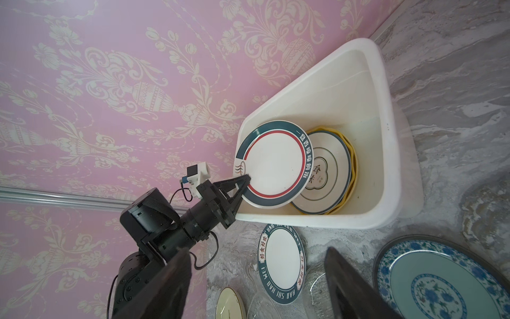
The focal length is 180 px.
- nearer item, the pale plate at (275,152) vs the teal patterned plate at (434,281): the teal patterned plate
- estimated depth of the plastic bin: 32.3 centimetres
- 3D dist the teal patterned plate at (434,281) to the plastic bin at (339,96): 29.1 centimetres
